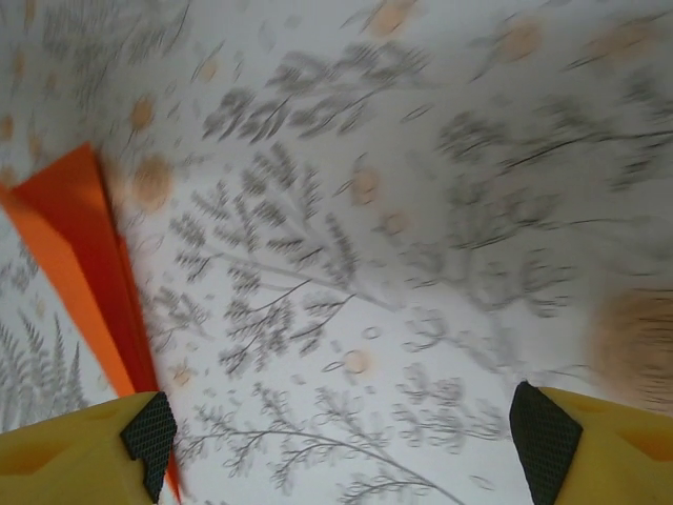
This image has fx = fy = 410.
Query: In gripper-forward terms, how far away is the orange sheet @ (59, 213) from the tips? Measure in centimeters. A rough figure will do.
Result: 15 centimeters
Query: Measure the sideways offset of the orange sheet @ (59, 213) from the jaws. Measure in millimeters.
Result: 159 millimeters left
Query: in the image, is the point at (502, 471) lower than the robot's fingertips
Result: yes
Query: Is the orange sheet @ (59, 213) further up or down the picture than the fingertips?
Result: up
